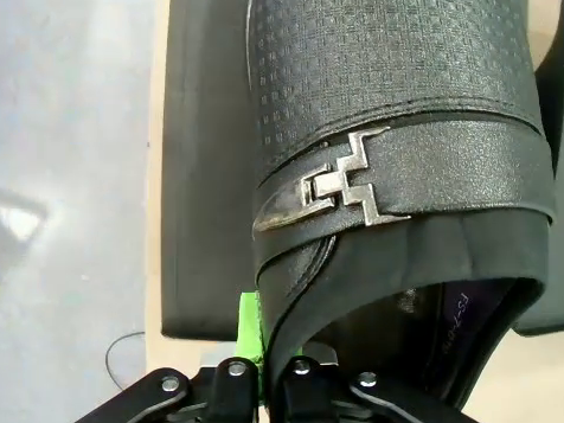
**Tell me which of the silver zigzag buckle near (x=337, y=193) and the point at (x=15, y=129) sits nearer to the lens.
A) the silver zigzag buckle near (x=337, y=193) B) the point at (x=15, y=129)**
A)

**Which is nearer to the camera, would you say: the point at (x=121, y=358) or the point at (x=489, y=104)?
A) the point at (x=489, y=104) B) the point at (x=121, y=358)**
A)

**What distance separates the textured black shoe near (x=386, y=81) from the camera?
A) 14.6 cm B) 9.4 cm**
B)

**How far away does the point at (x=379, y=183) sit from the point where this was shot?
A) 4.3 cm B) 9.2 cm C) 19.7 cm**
B)

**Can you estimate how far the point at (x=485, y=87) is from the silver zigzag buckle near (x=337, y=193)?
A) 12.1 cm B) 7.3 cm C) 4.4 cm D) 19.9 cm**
C)

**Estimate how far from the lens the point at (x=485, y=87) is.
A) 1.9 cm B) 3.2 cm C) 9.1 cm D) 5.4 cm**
C)

